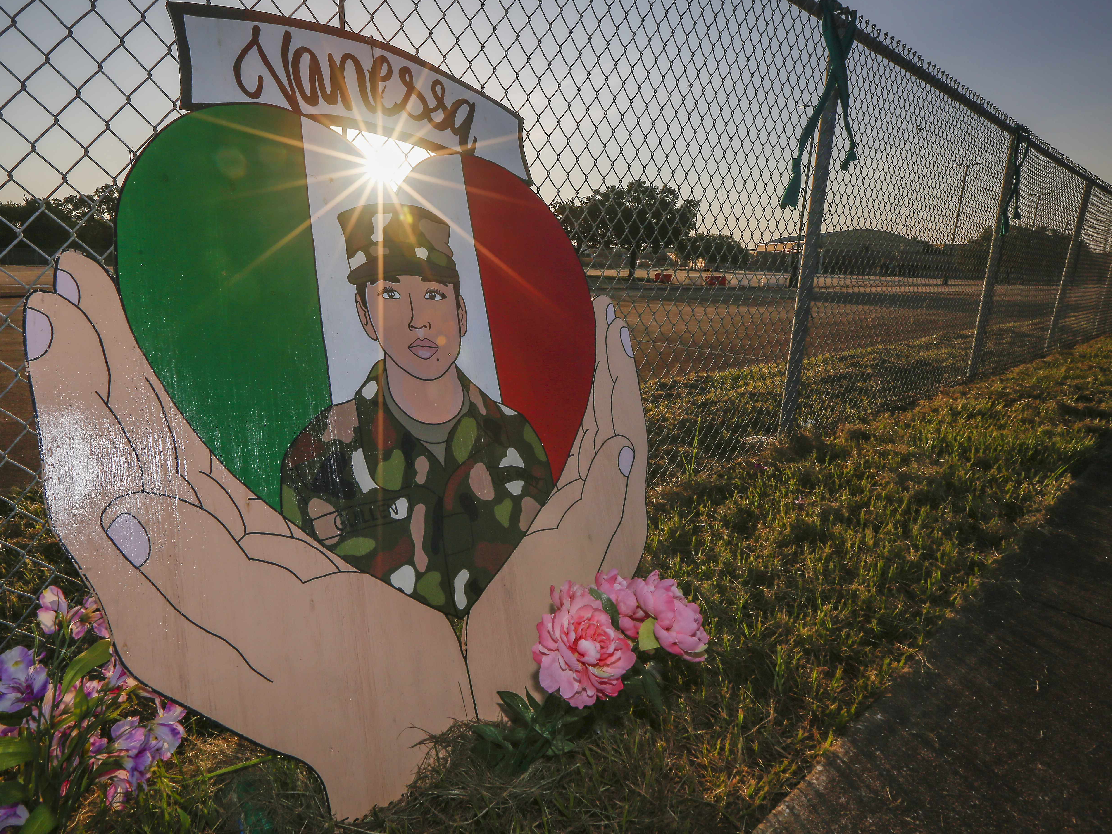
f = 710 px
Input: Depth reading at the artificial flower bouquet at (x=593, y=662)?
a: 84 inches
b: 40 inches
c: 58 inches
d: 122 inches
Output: b
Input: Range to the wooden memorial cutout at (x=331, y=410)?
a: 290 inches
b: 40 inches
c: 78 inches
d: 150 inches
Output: b
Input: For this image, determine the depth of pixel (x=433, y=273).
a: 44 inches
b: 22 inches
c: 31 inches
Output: a
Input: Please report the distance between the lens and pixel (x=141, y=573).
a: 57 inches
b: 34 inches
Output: b
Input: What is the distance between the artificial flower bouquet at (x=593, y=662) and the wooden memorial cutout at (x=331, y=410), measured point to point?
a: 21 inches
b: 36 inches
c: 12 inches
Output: a
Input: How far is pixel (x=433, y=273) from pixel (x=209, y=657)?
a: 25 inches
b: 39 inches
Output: a
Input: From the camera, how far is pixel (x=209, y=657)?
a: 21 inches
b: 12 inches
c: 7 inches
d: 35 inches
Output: d
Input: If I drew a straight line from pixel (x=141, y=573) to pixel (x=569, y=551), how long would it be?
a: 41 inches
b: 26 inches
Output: b
